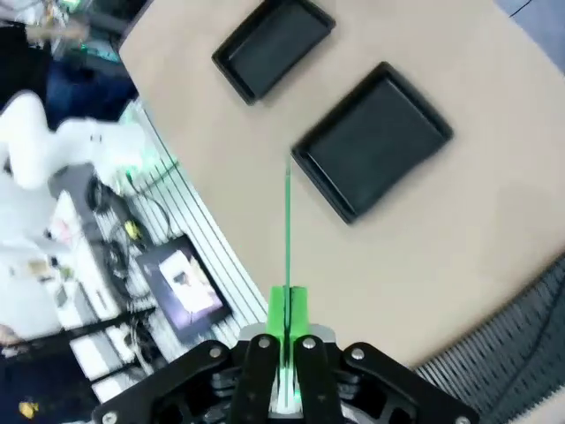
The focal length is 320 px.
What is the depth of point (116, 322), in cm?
86.3
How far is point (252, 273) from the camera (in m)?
0.532
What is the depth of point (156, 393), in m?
0.080
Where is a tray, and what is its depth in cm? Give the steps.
Position in the image: (383, 128)
Edge pixels: (336, 106), (401, 178)
Size in pixels = √((401 − 336)² + (178 − 106)²) = 97 px
True size ≈ 13.1 cm
Distance from the camera = focal length × true size ÷ size in pixels = 320 × 13.1 ÷ 97 = 43.2 cm
